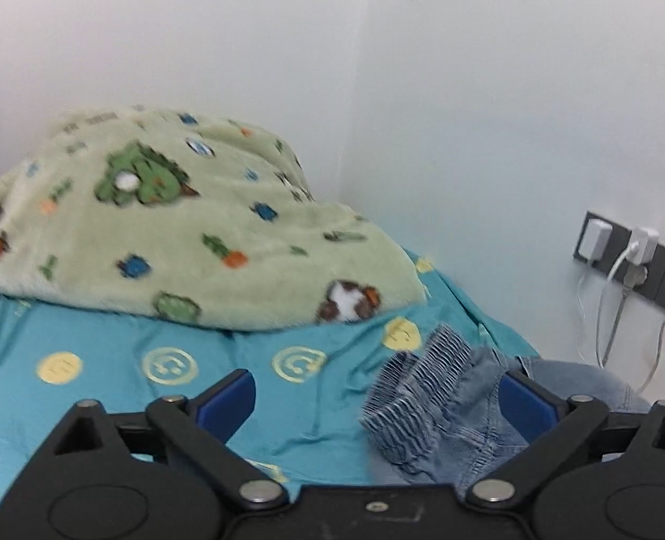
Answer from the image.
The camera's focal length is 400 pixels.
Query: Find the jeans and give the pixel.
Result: (443, 423)
